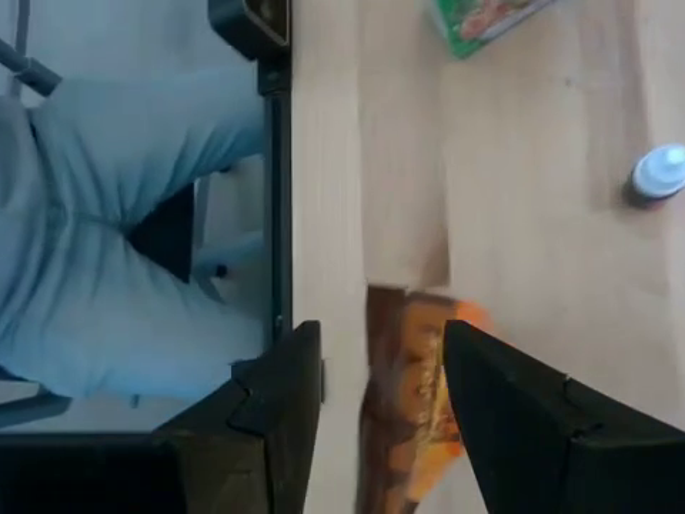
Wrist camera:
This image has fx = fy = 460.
farther of the spot at pixel column 187, row 190 and the spot at pixel column 548, row 172 ... spot at pixel column 187, row 190
the spot at pixel column 587, row 204 depth value (centimetres) ... 22
distance camera to the spot at pixel column 598, row 410 (centimetres) ... 6
further back: the spot at pixel column 401, row 280 or the spot at pixel column 141, row 169 ... spot at pixel column 141, row 169
the spot at pixel column 584, row 417 camera range (centimetres) ... 6
